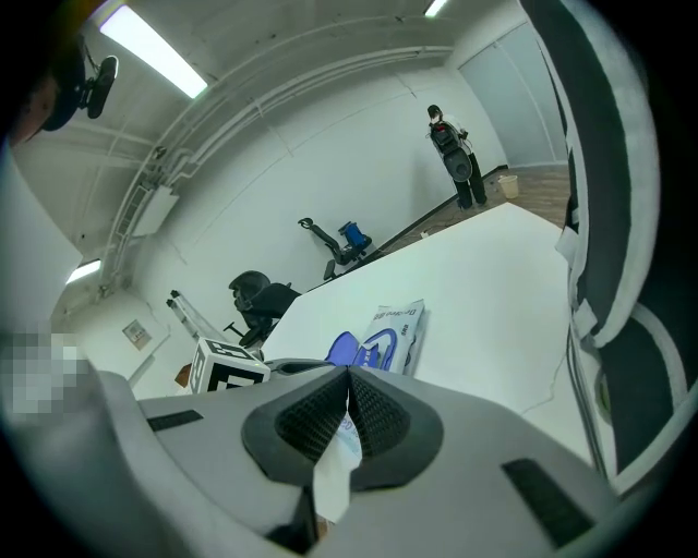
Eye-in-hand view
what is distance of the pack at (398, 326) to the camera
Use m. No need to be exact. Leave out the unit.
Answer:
0.26
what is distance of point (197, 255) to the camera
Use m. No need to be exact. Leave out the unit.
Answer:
2.24
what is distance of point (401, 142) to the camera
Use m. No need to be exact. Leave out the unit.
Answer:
2.22
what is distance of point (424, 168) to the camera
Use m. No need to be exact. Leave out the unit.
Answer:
2.44
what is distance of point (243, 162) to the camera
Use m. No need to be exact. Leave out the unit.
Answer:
1.94
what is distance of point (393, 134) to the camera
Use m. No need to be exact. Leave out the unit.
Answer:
2.16
